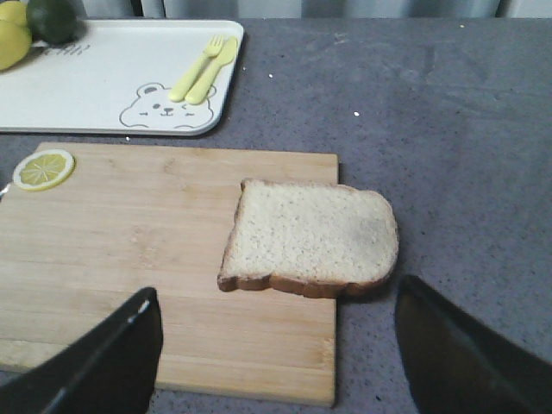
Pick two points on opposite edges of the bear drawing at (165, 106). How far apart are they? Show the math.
Physical size ≈ 10.5 cm
Endpoints: (131, 104), (211, 109)
Size in pixels = √((211 − 131)² + (109 − 104)²) = 80 px
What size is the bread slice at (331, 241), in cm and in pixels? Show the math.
Physical size ≈ 13.5 cm
Endpoints: (230, 235), (397, 245)
Size in pixels = √((397 − 230)² + (245 − 235)²) = 167 px
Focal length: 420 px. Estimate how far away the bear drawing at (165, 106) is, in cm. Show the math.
Depth = focal length × physical size ÷ size in pixels = 420 × 10.5 ÷ 80 = 55.1 cm
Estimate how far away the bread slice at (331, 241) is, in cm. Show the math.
Depth = focal length × physical size ÷ size in pixels = 420 × 13.5 ÷ 167 = 34.0 cm
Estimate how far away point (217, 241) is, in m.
0.369
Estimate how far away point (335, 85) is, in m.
0.555
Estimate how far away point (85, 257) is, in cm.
36.5
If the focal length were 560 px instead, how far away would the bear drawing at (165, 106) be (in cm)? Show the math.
Depth = focal length × physical size ÷ size in pixels = 560 × 10.5 ÷ 80 = 73.5 cm
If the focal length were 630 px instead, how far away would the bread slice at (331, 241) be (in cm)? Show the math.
Depth = focal length × physical size ÷ size in pixels = 630 × 13.5 ÷ 167 = 50.9 cm
